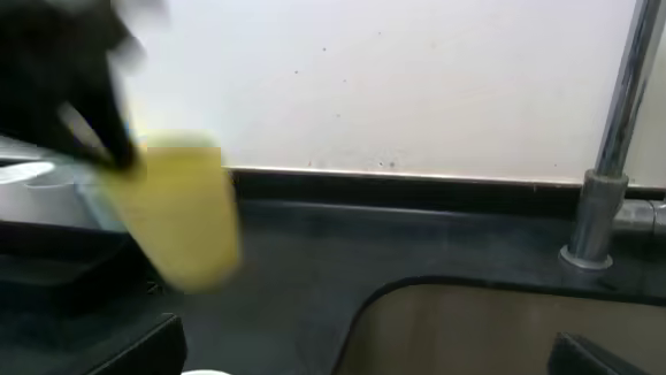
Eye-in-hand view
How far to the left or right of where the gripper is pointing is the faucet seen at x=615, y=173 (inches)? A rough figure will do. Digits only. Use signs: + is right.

9

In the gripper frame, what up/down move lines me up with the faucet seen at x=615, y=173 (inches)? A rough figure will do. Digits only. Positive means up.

-2

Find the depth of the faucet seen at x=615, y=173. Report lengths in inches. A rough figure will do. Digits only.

13

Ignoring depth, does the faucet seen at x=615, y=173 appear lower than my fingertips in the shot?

no

